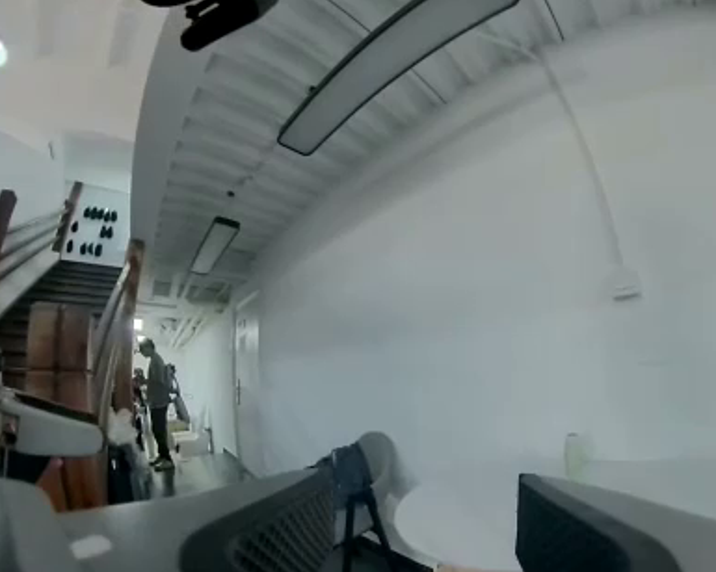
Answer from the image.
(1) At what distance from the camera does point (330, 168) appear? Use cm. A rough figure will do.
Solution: 207 cm
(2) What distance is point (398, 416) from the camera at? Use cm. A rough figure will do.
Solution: 127 cm
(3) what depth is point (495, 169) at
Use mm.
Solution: 1105 mm
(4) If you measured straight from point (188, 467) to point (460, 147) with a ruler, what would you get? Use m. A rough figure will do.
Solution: 4.23 m
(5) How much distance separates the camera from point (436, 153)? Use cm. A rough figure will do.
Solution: 142 cm
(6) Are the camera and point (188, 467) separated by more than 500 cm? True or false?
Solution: false
